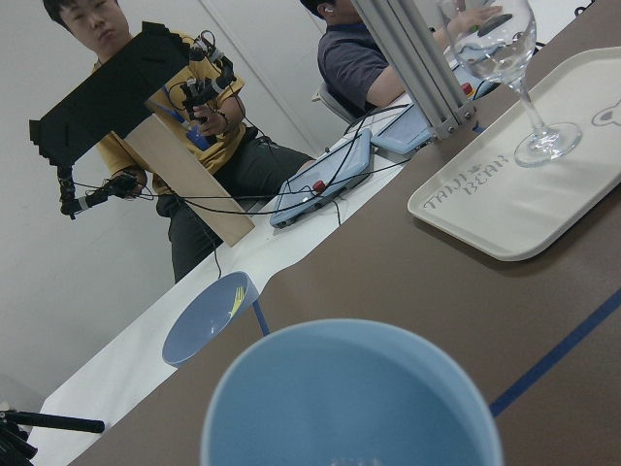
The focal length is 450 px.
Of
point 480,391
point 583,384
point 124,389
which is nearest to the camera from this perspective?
point 583,384

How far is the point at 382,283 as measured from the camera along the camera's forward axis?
505mm

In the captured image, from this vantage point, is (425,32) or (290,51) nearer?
(425,32)

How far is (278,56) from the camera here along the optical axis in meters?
2.426

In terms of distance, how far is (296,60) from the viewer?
2.457 metres

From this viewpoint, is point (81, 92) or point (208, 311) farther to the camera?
point (81, 92)

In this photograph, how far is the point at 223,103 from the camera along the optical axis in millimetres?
1622

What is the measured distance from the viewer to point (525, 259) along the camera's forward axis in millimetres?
398

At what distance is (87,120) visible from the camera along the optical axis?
107.8cm

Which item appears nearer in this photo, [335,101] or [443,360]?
[443,360]

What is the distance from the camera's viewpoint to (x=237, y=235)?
125.3 cm

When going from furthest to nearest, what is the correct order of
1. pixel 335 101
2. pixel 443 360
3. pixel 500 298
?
pixel 335 101 → pixel 500 298 → pixel 443 360

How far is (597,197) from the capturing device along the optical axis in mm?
382

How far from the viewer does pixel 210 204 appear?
1211 mm

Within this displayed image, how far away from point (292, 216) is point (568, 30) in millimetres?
643

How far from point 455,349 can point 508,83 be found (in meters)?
0.273

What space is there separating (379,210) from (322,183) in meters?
0.413

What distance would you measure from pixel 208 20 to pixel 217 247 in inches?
54.92

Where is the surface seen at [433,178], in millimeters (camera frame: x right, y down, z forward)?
(157, -74, 579)

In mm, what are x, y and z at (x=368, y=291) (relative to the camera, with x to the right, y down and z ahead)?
(65, 64, 512)

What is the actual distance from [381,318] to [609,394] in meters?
0.219

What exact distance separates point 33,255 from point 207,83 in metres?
1.645

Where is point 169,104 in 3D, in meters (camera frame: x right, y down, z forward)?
(-0.509, -0.471, 1.621)
